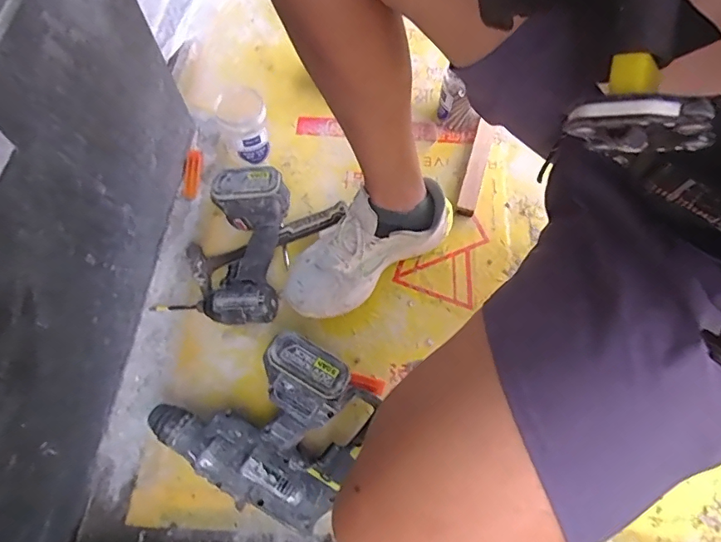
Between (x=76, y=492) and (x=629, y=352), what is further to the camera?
(x=76, y=492)

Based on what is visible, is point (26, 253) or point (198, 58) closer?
point (26, 253)

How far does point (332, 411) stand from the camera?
1.927ft

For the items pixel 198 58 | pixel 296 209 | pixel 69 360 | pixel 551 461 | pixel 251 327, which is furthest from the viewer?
pixel 198 58

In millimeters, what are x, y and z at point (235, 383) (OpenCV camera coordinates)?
(-177, 159, 655)

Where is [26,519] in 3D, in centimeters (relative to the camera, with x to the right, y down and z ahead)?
(-35.3, 26.3, 49.0)

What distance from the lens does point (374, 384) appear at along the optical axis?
656mm

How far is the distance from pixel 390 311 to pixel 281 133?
1.273 feet

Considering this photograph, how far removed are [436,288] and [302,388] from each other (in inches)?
10.58

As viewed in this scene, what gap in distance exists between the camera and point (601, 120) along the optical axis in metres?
0.163

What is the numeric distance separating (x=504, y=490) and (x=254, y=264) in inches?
18.80

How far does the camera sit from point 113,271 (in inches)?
24.23

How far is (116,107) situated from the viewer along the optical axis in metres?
0.605

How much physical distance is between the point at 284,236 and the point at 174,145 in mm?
242

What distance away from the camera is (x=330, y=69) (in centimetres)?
46.7

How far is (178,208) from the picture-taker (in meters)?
0.775

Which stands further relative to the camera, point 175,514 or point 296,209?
point 296,209

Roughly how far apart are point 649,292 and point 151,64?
69.3cm

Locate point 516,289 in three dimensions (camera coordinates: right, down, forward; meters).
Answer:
(0.134, 0.016, 0.398)

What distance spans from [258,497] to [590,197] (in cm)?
48.2

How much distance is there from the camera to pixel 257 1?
0.984m

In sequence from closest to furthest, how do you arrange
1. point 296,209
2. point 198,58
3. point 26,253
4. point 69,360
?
point 26,253 < point 69,360 < point 296,209 < point 198,58

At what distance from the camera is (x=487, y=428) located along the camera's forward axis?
327mm
